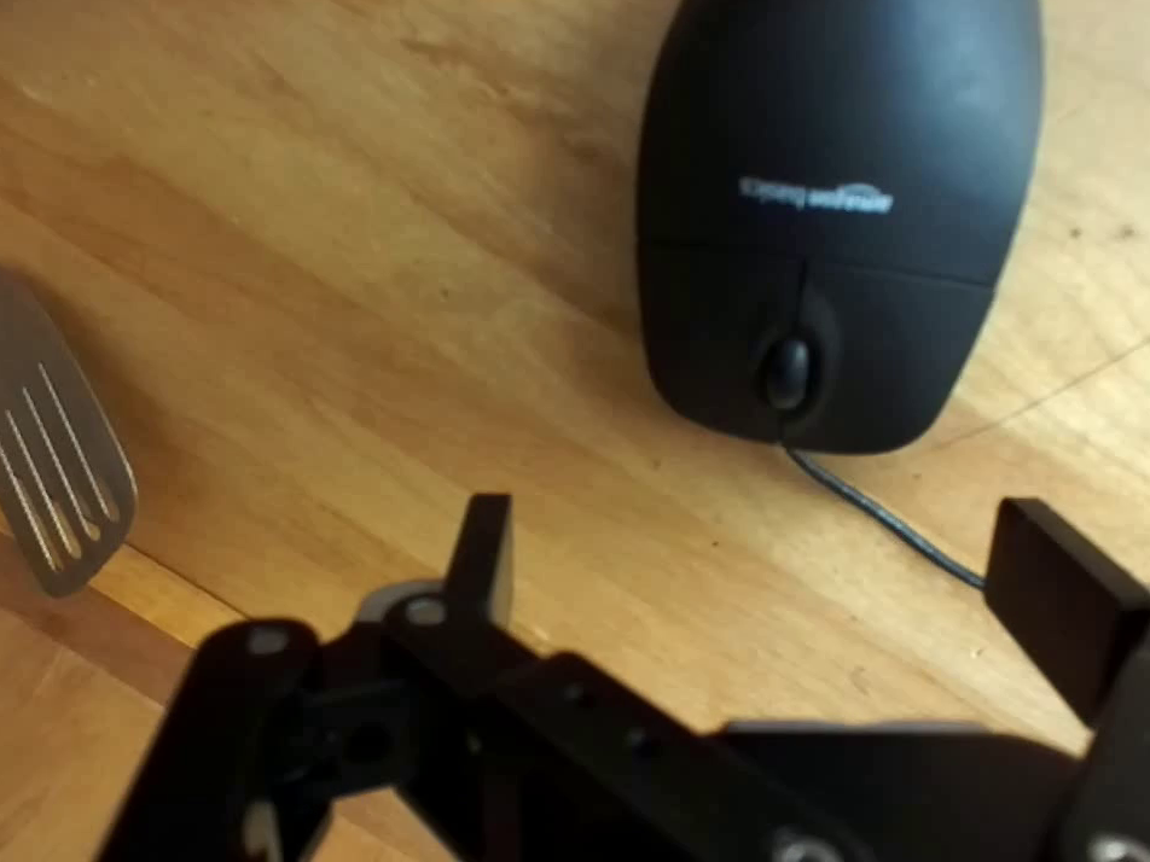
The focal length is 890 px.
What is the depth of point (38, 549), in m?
0.254
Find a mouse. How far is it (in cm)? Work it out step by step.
Position in the image: (838, 223)
Edges: (635, 241), (997, 288)
Apparent size = √((997 - 635)² + (288 - 241)²) = 365 px
True size ≈ 5.7 cm
Distance from the camera = focal length · true size / apparent size = 890 · 5.7 / 365 = 13.9 cm
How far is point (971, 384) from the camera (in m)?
0.173
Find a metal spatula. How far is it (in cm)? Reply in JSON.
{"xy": [47, 441], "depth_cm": 23.8}
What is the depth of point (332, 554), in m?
0.256
